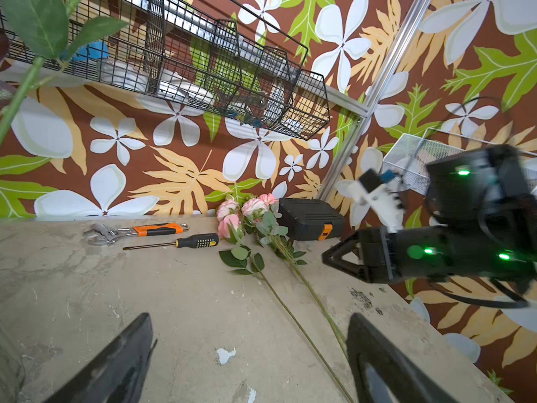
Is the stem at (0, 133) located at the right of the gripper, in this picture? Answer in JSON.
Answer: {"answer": false}
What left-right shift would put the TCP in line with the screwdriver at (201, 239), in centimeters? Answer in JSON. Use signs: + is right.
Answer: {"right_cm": -10.7}
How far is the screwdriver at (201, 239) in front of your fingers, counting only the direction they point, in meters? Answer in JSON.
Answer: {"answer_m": 0.341}
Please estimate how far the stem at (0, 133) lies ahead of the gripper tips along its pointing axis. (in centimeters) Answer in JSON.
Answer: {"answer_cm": 8.5}
